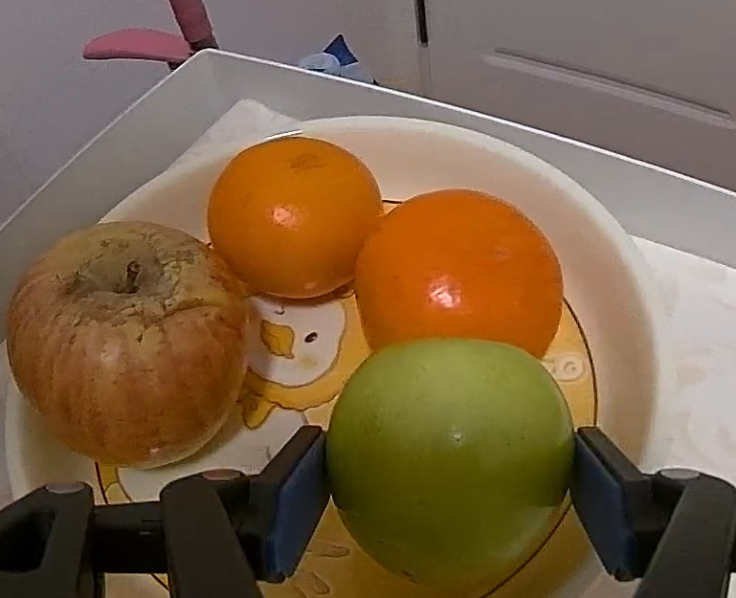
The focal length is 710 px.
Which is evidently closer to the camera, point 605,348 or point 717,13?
point 605,348

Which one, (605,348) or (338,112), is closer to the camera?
(605,348)

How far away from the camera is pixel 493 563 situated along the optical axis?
0.124 m

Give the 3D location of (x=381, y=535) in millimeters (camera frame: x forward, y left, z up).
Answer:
(123, -2, -42)

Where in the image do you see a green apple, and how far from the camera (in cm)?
(450, 455), 11.7 cm

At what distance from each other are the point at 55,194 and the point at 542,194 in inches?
7.29

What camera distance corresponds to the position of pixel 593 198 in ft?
0.729

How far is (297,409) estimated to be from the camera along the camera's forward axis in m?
0.223

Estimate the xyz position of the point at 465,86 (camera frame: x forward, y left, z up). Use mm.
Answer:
(1382, -192, 428)

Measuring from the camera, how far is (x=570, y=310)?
229 millimetres

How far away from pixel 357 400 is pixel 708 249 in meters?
0.163

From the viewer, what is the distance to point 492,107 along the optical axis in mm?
1385

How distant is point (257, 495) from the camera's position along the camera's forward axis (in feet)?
0.349

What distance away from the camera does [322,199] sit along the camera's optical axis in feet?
0.721

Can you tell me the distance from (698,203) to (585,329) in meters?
0.059

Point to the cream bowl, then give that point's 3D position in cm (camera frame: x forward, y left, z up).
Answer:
(627,298), at (20.4, -7.7, 0.0)

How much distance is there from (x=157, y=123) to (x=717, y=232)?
0.229 meters

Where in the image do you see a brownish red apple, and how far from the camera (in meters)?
[129, 341], 0.169 meters

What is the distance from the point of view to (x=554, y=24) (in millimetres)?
1157
